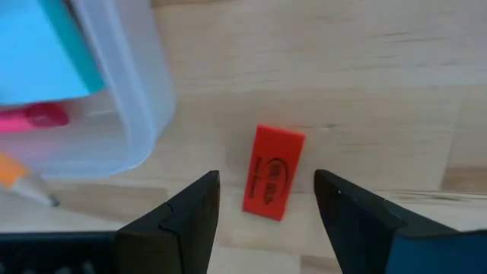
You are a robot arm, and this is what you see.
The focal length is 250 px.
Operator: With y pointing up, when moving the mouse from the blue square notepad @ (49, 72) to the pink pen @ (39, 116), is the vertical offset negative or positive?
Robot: Negative.
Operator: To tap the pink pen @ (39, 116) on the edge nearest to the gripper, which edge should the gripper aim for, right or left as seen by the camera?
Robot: Right.
